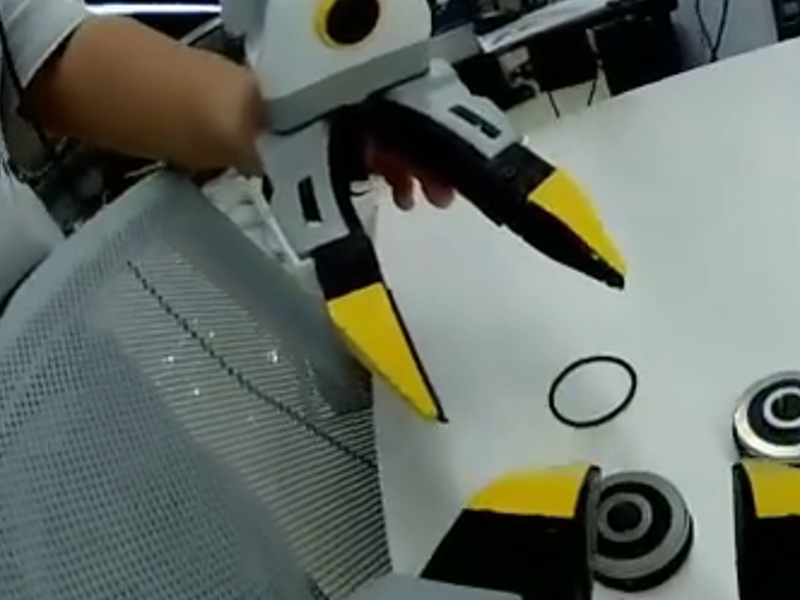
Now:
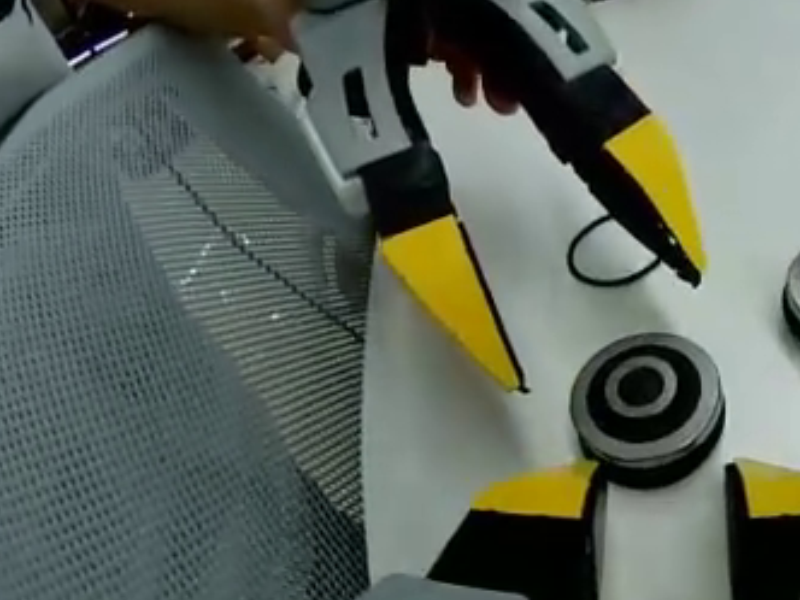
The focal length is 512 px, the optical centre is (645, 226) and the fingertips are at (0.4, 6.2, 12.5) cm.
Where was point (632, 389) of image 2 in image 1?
[617, 519]
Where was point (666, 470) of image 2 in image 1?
[649, 578]
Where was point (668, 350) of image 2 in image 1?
[643, 486]
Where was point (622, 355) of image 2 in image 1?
[607, 490]
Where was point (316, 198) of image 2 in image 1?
[311, 336]
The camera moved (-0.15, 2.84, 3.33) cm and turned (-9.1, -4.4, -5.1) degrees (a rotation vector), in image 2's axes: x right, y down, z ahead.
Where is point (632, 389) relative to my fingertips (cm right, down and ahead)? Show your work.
In image 1: (617, 519)
Lens distortion: too large to triangulate
Depth by eye ~ 13.3 cm
Right of the camera ~ -0.3 cm
Down from the camera ~ 4.4 cm
From the fingertips = (right, down, depth) - fingertips = (-0.3, 4.4, 13.3) - (0.4, 6.2, 12.5) = (-0.7, -1.8, 0.8) cm
Would the fingertips close on that exact spot? no
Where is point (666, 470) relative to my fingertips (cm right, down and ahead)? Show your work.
In image 1: (649, 578)
Lens distortion: too large to triangulate
Depth by eye ~ 12.2 cm
Right of the camera ~ 0.5 cm
Down from the camera ~ 6.3 cm
From the fingertips = (right, down, depth) - fingertips = (0.5, 6.3, 12.2) - (0.4, 6.2, 12.5) = (0.1, 0.1, -0.3) cm
Would the fingertips close on that exact spot? yes
